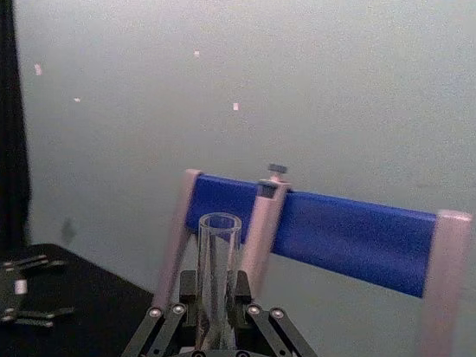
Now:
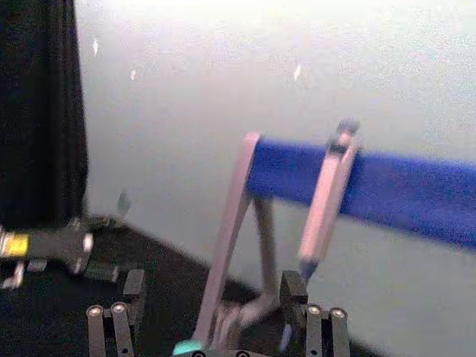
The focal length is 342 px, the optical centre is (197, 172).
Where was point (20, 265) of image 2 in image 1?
out of view
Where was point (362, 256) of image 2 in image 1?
[299, 284]
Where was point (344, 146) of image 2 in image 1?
[275, 184]
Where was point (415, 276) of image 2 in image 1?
[346, 303]
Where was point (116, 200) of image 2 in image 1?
[60, 227]
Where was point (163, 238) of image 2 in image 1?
[109, 268]
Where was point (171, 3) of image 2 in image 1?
[115, 32]
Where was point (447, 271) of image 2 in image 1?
[372, 297]
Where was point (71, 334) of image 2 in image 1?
out of view
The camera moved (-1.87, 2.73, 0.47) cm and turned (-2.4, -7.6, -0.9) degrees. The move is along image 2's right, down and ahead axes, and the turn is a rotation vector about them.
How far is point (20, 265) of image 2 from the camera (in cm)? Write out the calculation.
Match in image 1: out of view, so can't triangulate
Depth ≈ 37.1 cm
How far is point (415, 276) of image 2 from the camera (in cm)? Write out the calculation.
Match in image 1: (346, 303)
Lens distortion: small
Without the rotation = (346, 303) rotated by (2.4, 7.6, 0.9) degrees = (399, 298)
Shift in y = 298 - 276 = 22 px
Pixels from centre = 298 - 172 = 126 px
Depth = (focal length * move down - pixels from centre * move ahead) / shift = (342 * 2.73 - 126 * 0.47) / 22 = (933.66 - 59.22) / 22 = 874.44 / 22 = 39.7 cm
